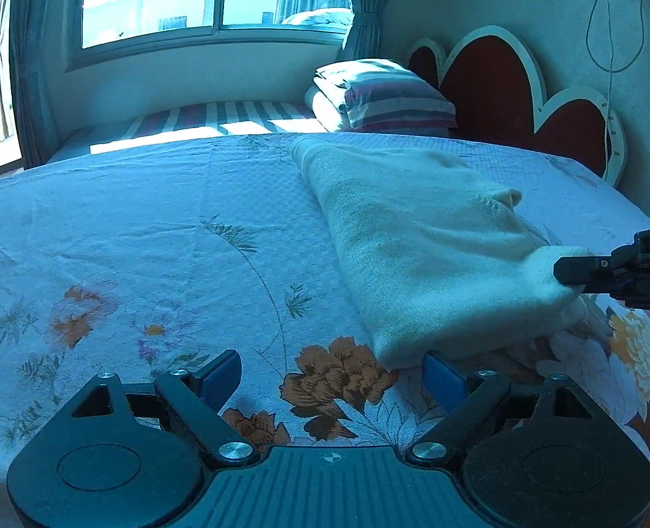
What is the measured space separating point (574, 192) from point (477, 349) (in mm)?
508

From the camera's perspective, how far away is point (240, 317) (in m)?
0.185

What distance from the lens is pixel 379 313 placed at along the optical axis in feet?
0.550

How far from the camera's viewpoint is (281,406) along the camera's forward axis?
0.476 ft

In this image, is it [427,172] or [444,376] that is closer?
[444,376]

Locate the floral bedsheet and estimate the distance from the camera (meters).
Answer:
[156, 245], 0.229 meters

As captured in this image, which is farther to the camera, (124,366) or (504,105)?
(504,105)

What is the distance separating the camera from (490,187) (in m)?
0.279

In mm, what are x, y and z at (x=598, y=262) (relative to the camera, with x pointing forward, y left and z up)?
(145, -160, 3)

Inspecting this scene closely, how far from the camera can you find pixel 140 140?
1149mm

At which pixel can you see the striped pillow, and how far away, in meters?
[386, 96], 1.150 meters

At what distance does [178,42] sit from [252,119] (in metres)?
0.681

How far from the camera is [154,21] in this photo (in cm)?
130.3

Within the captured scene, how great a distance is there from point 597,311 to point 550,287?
4.49 inches

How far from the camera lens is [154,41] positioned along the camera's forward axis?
50.24 inches

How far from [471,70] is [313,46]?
87.5 cm

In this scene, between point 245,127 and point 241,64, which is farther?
point 241,64

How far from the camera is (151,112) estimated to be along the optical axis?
1.486 metres

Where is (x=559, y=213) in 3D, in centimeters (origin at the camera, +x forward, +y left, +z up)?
(37.3, -32.6, 7.5)
